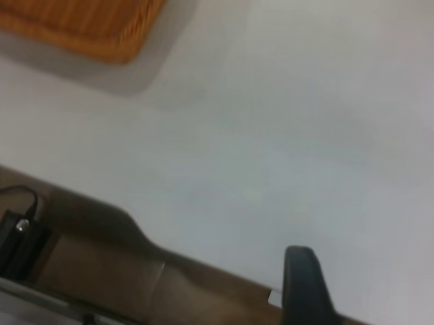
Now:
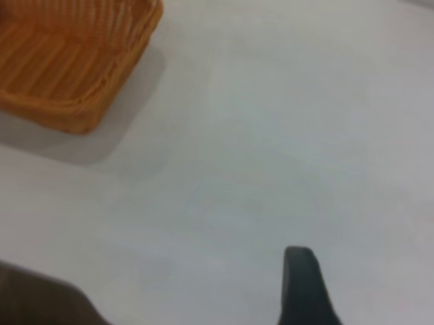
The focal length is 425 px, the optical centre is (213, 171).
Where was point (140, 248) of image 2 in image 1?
[180, 183]
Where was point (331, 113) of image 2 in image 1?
[382, 42]
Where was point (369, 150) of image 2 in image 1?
[418, 85]
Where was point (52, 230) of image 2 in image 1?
[100, 163]
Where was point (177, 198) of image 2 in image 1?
[215, 135]
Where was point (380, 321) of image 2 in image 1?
[404, 259]
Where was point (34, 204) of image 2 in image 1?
[81, 137]
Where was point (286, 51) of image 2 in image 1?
out of view
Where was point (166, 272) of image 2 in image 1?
[204, 206]
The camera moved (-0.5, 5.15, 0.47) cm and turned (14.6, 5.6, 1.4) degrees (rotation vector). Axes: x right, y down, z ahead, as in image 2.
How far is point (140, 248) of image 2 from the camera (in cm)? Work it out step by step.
Match in image 1: (180, 183)
Lens distortion: small
With the camera's turn undone = (180, 183) rotated by (-14.6, -5.6, -1.4) degrees = (137, 297)
Shift in y = 297 − 248 = 49 px
Pixels from centre = 297 − 171 = 126 px
Depth = (focal length × move down − pixels from centre × move ahead) ÷ shift = (425 × 5.15 − 126 × 0.47) ÷ 49 = (2188.75 − 59.22) ÷ 49 = 2129.53 ÷ 49 = 43.5 cm
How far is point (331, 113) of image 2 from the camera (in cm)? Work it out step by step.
Match in image 1: (382, 42)
Lens distortion: small
With the camera's turn undone = (382, 42) rotated by (-14.6, -5.6, -1.4) degrees = (328, 153)
Shift in y = 153 − 113 = 40 px
Pixels from centre = 153 − 171 = -18 px
Depth = (focal length × move down − pixels from centre × move ahead) ÷ shift = (425 × 5.15 − (-18) × 0.47) ÷ 40 = (2188.75 − (-8.46)) ÷ 40 = 2197.21 ÷ 40 = 54.9 cm
